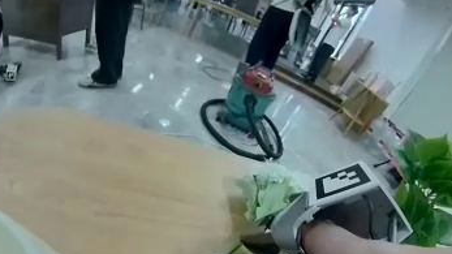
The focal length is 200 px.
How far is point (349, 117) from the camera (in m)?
2.44
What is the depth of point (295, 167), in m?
1.43
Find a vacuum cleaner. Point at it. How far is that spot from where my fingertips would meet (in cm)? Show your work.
Where the fingertips would meet: at (244, 246), depth ≈ 11.0 cm
Vacuum cleaner: at (250, 95), depth ≈ 128.5 cm
Ahead = object depth - fingertip depth = 128.5 - 11.0 = 117.5 cm
Right of the fingertips ≈ 12.5 cm
Down from the fingertips ≈ -46.4 cm
Total distance = √(ahead² + right² + down²) = √(117.5² + 12.5² + (-46.4)²) = 126.9 cm
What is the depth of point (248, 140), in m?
1.44
